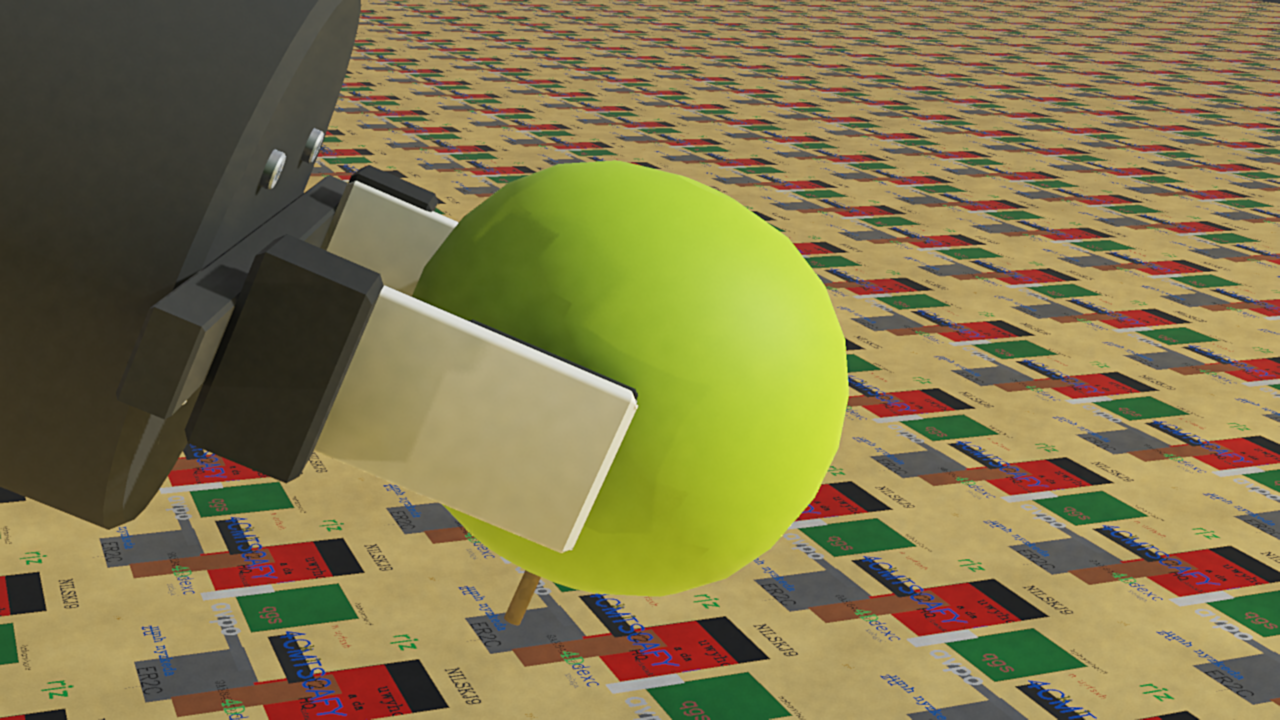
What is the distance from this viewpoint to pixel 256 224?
0.764 ft

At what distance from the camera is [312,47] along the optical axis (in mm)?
213

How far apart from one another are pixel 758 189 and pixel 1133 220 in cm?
43.9

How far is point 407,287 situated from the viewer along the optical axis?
0.897ft

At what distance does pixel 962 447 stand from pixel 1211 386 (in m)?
0.28

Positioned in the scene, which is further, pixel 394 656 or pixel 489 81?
pixel 489 81

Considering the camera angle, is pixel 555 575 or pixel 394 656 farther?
pixel 394 656

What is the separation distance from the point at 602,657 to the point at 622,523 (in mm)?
662

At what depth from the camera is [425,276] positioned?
0.23 m

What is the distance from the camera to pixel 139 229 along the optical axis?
0.20 metres

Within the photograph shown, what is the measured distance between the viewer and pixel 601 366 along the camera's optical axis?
0.21 m

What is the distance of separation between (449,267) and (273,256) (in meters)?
0.04

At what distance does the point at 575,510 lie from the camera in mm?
208

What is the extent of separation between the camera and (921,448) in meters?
1.20

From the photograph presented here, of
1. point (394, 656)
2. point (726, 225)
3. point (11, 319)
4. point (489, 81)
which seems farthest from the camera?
point (489, 81)

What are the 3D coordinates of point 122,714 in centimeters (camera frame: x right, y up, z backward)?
(-23.5, -16.1, -79.4)

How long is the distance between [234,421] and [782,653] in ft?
2.33

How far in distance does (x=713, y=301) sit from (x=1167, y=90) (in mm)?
3208

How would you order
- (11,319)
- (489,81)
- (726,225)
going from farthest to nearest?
(489,81), (726,225), (11,319)

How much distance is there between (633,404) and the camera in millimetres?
206

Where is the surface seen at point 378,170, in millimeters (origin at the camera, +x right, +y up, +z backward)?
(-42, 31, -283)

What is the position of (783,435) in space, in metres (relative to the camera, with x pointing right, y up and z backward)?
(0.018, -0.010, -0.222)
